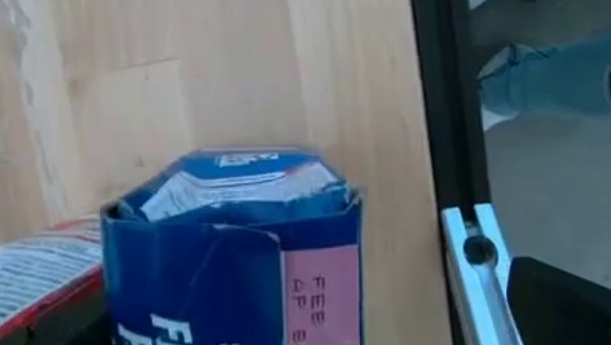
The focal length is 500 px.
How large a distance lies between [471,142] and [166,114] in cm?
11.7

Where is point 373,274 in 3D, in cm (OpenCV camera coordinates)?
(2.7, 4.1, 19.7)

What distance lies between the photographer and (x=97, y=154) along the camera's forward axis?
0.200m

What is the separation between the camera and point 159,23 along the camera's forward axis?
0.191 m

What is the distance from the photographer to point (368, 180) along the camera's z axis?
0.193m

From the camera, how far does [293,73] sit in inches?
7.48

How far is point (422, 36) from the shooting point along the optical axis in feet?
0.605

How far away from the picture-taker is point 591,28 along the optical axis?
87.4 cm

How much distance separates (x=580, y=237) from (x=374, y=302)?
2.851 feet

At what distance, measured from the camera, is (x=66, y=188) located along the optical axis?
203 mm

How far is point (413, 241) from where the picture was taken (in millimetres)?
194

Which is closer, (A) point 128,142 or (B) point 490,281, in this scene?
(B) point 490,281

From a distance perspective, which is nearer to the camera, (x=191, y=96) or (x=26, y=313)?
(x=26, y=313)

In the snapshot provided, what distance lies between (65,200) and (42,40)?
0.065m

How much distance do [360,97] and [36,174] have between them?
0.137 metres

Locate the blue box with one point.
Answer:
(239, 316)

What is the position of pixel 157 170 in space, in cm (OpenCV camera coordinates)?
(-6.0, -0.1, 19.9)

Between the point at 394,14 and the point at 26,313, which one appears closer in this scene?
the point at 26,313
